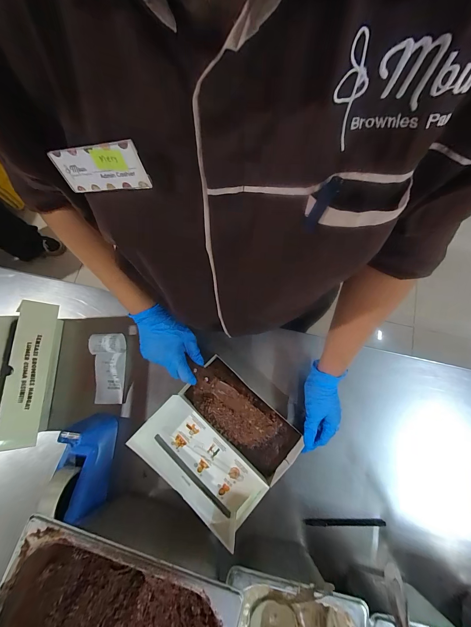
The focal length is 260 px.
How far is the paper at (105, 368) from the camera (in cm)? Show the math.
Opposite edges: (106, 333), (109, 405)
True size ≈ 14.4 cm
Apparent size = √((109 − 106)² + (405 − 333)²) = 72 px
Depth = focal length × true size / apparent size = 260 × 14.4 / 72 = 52.0 cm
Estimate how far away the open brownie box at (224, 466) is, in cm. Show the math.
Opposite edges: (170, 398), (266, 494)
True size ≈ 24.4 cm
Apparent size = √((266 − 170)² + (494 − 398)²) = 136 px
Depth = focal length × true size / apparent size = 260 × 24.4 / 136 = 46.6 cm
